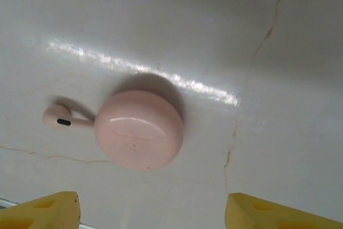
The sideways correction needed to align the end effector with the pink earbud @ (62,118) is 0.053 m to the left.
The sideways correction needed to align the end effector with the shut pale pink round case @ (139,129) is 0.007 m to the left.
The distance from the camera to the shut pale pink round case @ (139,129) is 0.132 m.
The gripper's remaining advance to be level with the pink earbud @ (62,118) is 0.064 m.
